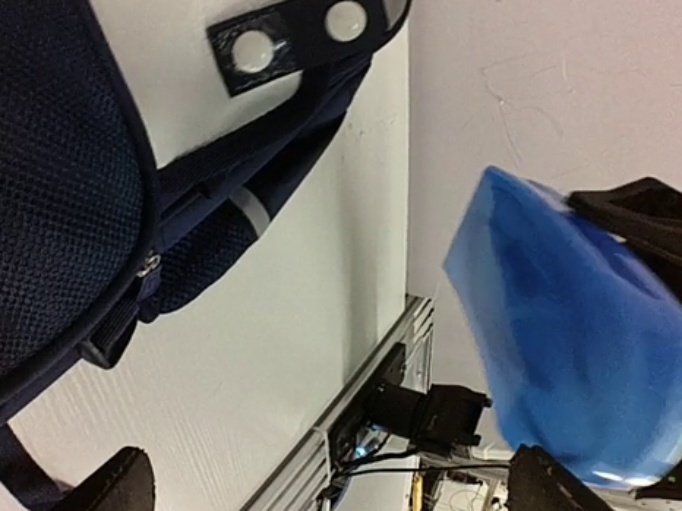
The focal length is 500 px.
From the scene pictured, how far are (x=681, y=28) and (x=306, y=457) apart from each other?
629mm

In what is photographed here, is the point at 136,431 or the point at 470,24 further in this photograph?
the point at 470,24

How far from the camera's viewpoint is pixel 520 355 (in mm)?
141

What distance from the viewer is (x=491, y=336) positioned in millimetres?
161

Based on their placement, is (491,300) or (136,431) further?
(136,431)

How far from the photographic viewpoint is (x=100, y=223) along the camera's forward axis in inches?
4.41

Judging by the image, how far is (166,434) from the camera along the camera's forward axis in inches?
12.51

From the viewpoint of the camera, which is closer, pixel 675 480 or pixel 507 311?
pixel 507 311

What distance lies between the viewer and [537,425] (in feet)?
0.408

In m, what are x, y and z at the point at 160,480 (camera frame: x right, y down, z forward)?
(-0.128, 0.163, 0.317)

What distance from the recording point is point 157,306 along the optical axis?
0.217m

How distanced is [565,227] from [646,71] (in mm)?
468

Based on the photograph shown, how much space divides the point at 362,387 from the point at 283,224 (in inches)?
11.02

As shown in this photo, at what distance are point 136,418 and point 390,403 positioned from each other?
0.367 m

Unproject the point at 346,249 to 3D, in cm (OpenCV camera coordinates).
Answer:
(0.5, -0.6, 51.4)

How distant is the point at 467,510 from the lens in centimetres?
270.6

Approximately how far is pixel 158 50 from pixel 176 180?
45 mm

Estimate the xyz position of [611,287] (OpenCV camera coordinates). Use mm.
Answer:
(71, 9, 117)

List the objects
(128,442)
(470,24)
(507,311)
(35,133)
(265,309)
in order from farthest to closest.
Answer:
(470,24) → (265,309) → (128,442) → (507,311) → (35,133)

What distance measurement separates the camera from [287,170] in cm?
25.8

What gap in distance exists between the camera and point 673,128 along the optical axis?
478mm

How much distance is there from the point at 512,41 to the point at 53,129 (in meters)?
0.556

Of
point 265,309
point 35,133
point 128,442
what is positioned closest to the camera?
point 35,133
